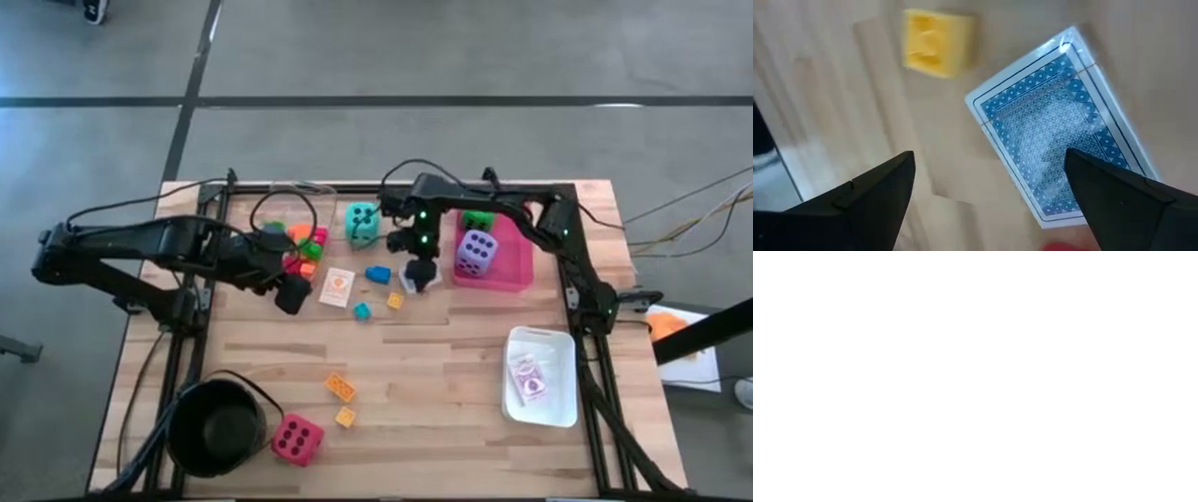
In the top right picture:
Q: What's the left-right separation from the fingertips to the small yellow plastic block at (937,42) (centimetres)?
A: Left: 3.1 cm
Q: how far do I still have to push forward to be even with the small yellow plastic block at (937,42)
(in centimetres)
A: Approx. 3.7 cm
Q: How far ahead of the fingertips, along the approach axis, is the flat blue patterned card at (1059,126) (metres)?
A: Approx. 0.014 m
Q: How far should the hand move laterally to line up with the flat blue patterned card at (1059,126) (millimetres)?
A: Right: 33 mm
